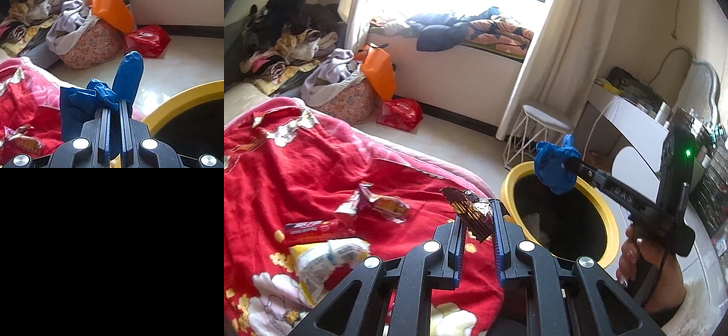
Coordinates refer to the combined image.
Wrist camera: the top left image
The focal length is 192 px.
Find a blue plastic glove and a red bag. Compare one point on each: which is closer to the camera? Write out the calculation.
Blue plastic glove: at (97, 100), depth ≈ 12.4 cm
Red bag: at (148, 38), depth ≈ 143.8 cm
Compare the depths: 12.4 < 143.8
Closer: blue plastic glove
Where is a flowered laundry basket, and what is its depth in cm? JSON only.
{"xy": [91, 44], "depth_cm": 148.8}
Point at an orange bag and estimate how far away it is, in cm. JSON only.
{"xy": [113, 10], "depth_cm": 148.1}
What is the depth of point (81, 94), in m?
0.129
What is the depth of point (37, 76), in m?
0.516
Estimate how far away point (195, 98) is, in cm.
25.2
